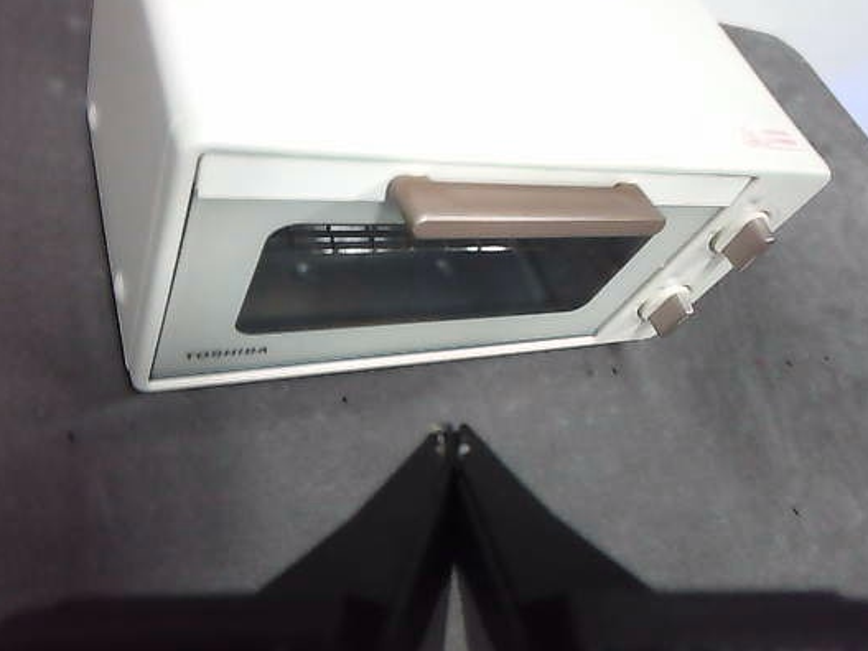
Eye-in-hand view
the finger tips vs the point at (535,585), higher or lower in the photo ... higher
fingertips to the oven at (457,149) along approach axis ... 19.7 centimetres
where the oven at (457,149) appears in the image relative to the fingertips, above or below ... above
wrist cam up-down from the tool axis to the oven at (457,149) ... 2.2 centimetres up
